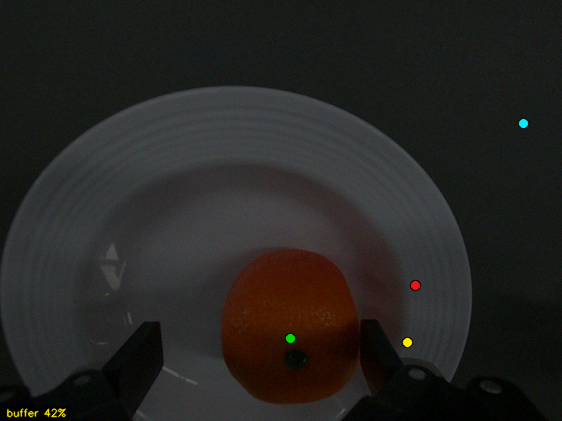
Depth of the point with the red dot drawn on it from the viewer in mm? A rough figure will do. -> 168 mm
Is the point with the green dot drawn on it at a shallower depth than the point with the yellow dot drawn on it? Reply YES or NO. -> YES
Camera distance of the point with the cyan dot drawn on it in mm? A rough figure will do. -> 169 mm
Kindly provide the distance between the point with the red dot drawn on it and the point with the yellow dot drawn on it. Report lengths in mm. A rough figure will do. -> 32 mm
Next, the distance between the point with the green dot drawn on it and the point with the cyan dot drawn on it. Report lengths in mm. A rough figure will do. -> 155 mm
